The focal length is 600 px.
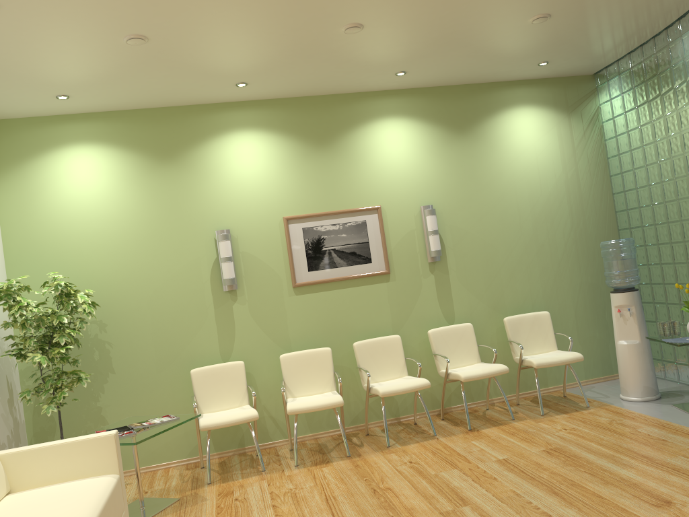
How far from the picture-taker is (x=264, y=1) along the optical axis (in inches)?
151

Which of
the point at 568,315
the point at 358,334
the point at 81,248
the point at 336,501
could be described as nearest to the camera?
the point at 336,501

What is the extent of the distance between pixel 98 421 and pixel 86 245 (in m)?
1.60

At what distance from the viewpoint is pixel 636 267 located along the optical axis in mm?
5566

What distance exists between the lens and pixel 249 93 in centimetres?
563

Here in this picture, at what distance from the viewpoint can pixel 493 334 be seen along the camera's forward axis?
623 cm

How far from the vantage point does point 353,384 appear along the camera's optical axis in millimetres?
5896

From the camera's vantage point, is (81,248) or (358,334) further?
(358,334)

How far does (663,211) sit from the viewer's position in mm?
5847

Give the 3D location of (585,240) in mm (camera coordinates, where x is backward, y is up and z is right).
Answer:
(-6501, 194, 2621)

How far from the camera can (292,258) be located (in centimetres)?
582

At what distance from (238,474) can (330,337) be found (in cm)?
154

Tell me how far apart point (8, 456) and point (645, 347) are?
5.21 metres

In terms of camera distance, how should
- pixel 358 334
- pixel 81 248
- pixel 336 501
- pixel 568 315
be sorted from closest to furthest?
pixel 336 501, pixel 81 248, pixel 358 334, pixel 568 315

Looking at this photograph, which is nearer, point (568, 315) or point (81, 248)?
point (81, 248)

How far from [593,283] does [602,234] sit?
55 centimetres

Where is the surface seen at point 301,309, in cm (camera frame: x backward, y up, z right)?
(-583, -50, -42)

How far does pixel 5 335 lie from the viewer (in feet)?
16.7

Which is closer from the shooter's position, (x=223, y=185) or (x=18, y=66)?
(x=18, y=66)

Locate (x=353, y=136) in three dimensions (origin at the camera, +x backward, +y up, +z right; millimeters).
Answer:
(-6028, 1227, 92)

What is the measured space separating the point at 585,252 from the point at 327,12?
156 inches

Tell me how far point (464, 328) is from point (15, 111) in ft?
15.1

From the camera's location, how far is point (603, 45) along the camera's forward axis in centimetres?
566
